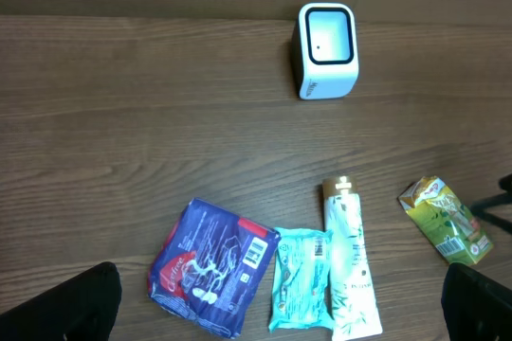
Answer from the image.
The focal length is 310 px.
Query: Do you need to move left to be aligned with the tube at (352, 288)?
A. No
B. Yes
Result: A.
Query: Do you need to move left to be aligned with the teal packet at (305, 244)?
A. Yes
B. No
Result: B.
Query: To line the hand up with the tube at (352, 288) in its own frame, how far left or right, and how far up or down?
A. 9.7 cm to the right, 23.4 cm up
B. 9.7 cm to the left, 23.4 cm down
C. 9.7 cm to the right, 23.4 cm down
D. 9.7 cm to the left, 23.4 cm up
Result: C.
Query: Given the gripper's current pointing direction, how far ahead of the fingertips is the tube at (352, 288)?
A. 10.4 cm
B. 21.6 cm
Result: B.
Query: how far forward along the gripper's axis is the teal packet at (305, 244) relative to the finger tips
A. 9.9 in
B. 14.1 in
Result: A.
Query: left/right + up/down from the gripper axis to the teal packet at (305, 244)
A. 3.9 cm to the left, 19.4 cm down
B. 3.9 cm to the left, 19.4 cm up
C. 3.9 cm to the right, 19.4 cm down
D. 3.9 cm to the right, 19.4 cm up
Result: C.
